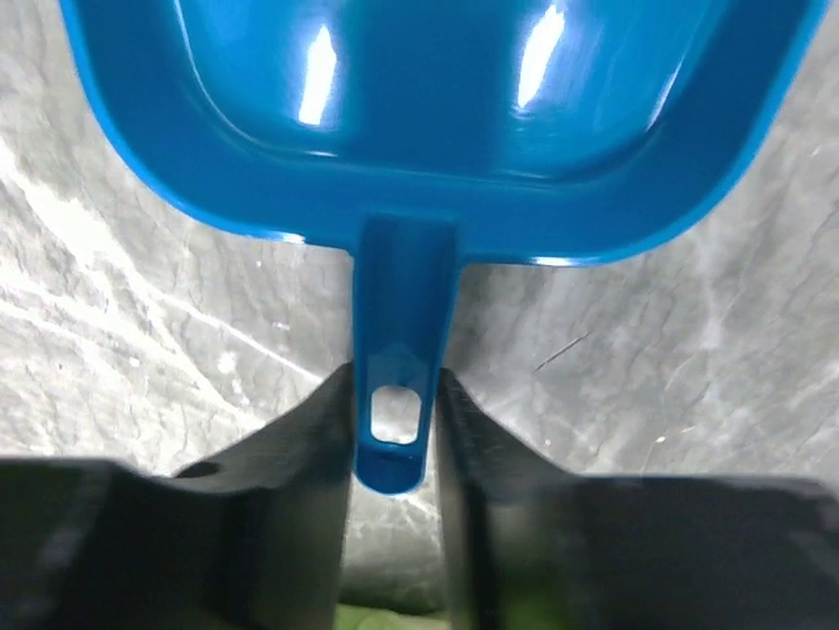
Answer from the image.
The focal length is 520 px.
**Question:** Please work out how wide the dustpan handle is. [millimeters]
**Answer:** about 21 millimetres

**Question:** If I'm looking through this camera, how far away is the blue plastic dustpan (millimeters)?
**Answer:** about 110 millimetres

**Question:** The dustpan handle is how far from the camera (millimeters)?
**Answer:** about 110 millimetres

